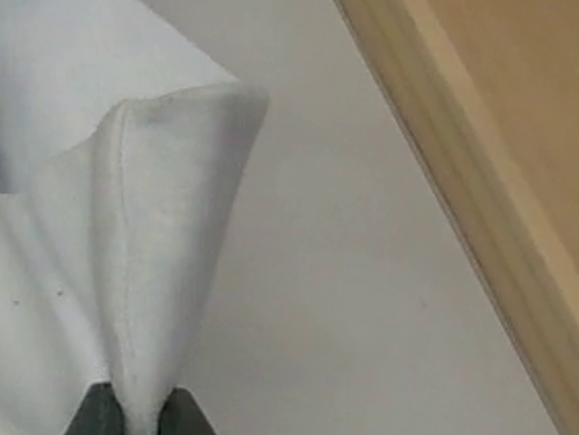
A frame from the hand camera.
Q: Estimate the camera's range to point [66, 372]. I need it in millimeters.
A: 155 millimeters.
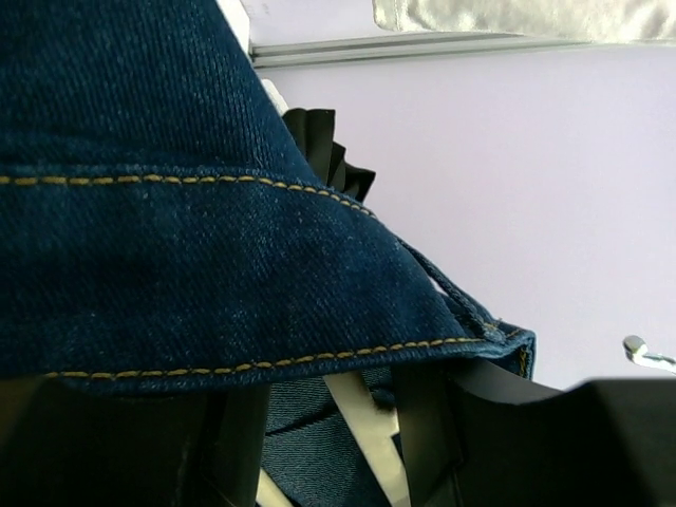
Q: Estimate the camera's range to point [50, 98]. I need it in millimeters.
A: 84 millimeters.
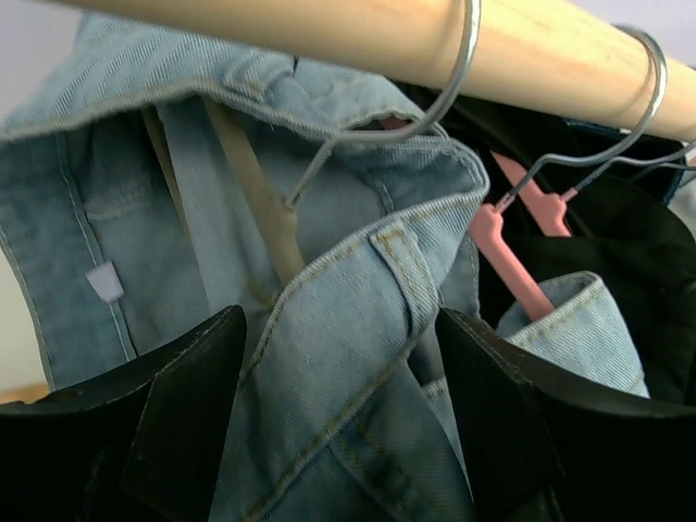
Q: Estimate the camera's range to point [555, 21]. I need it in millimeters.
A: 99 millimeters.
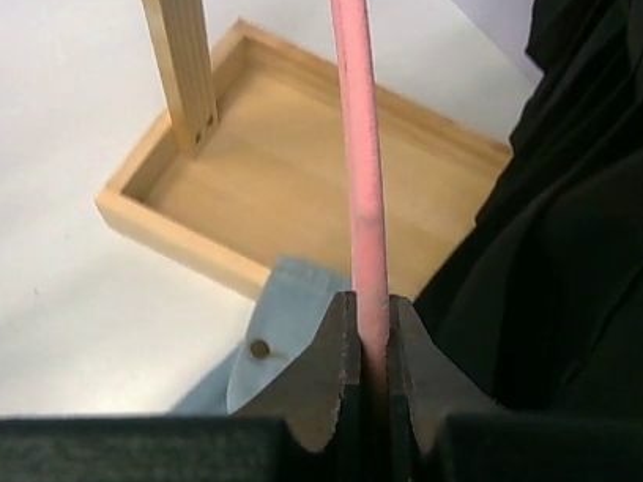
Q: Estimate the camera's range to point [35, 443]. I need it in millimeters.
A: 36 millimeters.
